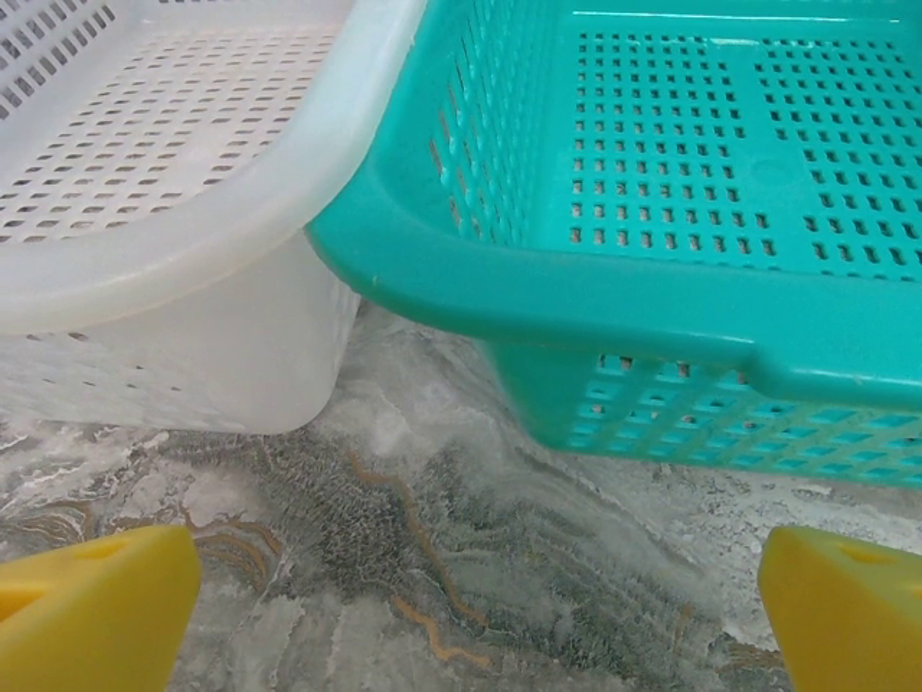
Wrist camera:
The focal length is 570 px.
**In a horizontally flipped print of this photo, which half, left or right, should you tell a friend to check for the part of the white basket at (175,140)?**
right

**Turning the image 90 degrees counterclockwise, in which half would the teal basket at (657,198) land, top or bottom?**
top

